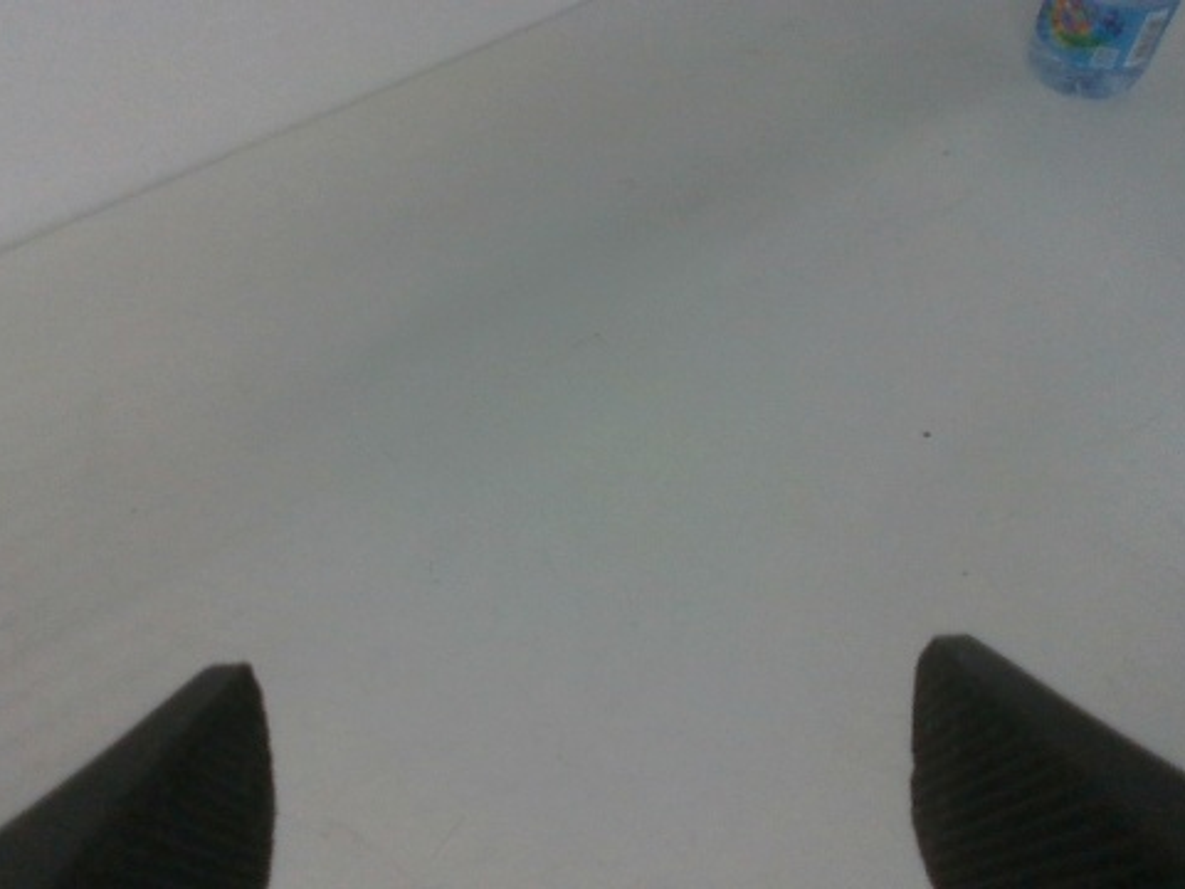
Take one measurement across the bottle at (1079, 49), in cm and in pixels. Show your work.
Actual size ≈ 6.4 cm
Endpoints: (1030, 49), (1154, 49)
Apparent size = 1154 - 1030 = 124 px
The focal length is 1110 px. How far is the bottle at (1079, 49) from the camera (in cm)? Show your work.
Distance = focal length · actual size / apparent size = 1110 · 6.4 / 124 = 57.3 cm
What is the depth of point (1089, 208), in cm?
57.7
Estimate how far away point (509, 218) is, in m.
0.580
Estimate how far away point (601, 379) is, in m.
0.518
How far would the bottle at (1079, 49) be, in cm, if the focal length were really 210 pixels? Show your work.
Distance = focal length · actual size / apparent size = 210 · 6.4 / 124 = 10.8 cm
